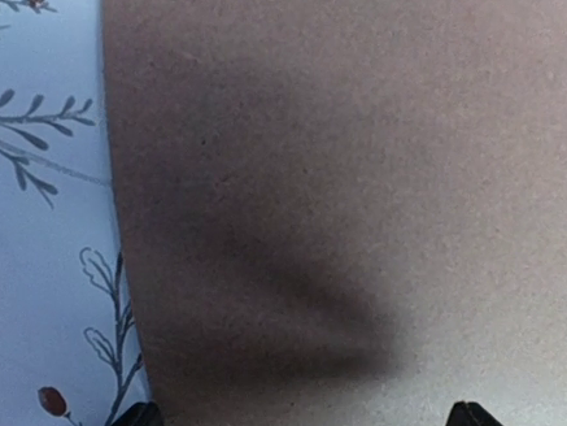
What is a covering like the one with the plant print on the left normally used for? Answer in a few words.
Covering and protecting a table
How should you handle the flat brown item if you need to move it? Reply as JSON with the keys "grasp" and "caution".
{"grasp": "take hold of it by an edge", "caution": "keep it level and avoid scraping its surface"}
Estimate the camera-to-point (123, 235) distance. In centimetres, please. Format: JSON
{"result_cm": 9.3}
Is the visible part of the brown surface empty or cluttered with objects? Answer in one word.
Empty
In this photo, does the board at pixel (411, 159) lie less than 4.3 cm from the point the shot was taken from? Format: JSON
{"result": false}
